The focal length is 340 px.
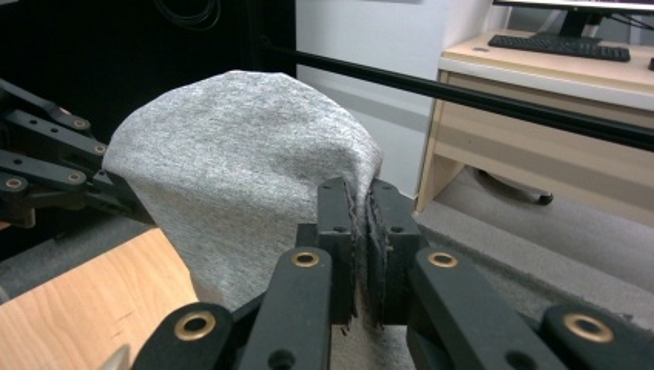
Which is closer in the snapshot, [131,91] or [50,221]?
[131,91]

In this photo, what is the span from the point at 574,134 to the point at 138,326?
1.252 m

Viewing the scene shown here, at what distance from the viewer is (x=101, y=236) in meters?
1.433

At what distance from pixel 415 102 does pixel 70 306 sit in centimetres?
123.3

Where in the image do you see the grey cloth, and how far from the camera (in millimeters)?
[238,185], 131 millimeters

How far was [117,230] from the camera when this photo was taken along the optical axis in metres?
1.465

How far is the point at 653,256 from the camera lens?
1.345 meters

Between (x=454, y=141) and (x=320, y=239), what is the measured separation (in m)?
1.371

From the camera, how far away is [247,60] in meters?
1.409

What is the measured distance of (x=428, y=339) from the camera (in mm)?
68

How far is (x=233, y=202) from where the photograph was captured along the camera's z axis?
133 millimetres

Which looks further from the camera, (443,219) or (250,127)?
(443,219)

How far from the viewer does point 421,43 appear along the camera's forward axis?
1.197 metres

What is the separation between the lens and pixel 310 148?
0.121 metres

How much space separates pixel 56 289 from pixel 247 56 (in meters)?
1.142

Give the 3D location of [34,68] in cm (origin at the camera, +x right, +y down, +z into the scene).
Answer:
(-89.1, -35.5, 101.7)

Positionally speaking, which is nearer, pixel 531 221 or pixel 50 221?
pixel 50 221

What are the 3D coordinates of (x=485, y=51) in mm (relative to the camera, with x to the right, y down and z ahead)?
(564, -474, 1183)
